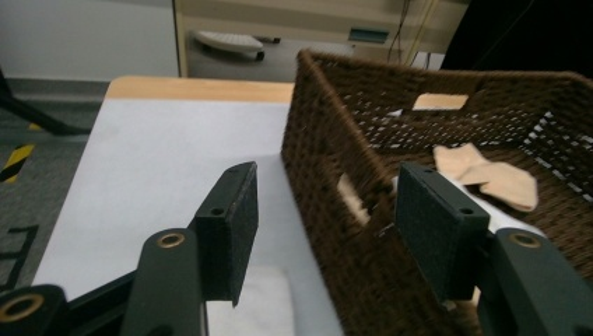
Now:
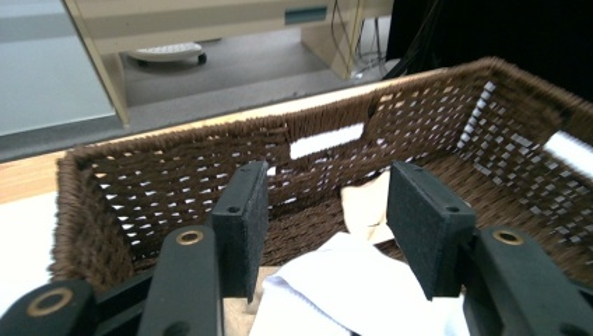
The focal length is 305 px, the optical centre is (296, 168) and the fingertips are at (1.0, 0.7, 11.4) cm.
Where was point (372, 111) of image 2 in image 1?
[478, 88]
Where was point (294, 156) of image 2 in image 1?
[415, 106]
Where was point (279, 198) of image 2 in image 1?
[392, 138]
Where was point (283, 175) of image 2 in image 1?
[405, 118]
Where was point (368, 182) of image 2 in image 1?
[454, 148]
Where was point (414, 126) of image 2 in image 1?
[501, 112]
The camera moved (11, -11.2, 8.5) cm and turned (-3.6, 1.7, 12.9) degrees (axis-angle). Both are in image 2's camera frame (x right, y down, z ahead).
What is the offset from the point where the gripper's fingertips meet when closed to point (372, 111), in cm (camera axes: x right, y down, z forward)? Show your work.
Match in image 1: (478, 88)
Lens distortion: small
Corrected for the turn = (478, 88) rotated by (3.6, -1.7, -12.9) degrees = (445, 31)
Disparity in y = 31 - 111 = -80 px
Pixels from centre = 31 - 168 = -137 px
Depth = (focal length * move down - pixels from centre * move ahead) / disparity = (305 * (-11.2) - (-137) * 8.5) / (-80) = (-3416 - (-1164.5)) / (-80) = -2251.5 / (-80) = 28.1 cm
Right of the camera = (x - centre x) * depth / focal length = (372 - 296) * 28.1 / 305 = 7.0 cm
Down from the camera = (y - centre y) * depth / focal length = (111 - 168) * 28.1 / 305 = -5.3 cm
Offset = (right, down, depth) - fingertips = (7.0, -5.3, 28.1) - (1.0, 0.7, 11.4) = (6.0, -6.0, 16.7) cm
Between the fingers? no
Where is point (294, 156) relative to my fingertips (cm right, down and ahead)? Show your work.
Match in image 1: (415, 106)
Lens distortion: small
Corrected for the turn = (415, 106) rotated by (3.6, -1.7, -12.9) degrees = (388, 62)
Disparity in x = 388 - 294 = 94 px
Pixels from centre = 388 - 296 = 92 px
Depth = (focal length * move right - pixels from centre * move ahead) / disparity = (305 * 11 - 92 * 8.5) / 94 = (3355 - 782) / 94 = 2573 / 94 = 27.4 cm
Right of the camera = (x - centre x) * depth / focal length = (294 - 296) * 27.4 / 305 = -0.2 cm
Down from the camera = (y - centre y) * depth / focal length = (156 - 168) * 27.4 / 305 = -1.1 cm
Offset = (right, down, depth) - fingertips = (-0.2, -1.1, 27.4) - (1.0, 0.7, 11.4) = (-1.2, -1.8, 16.0) cm
Between the fingers? no
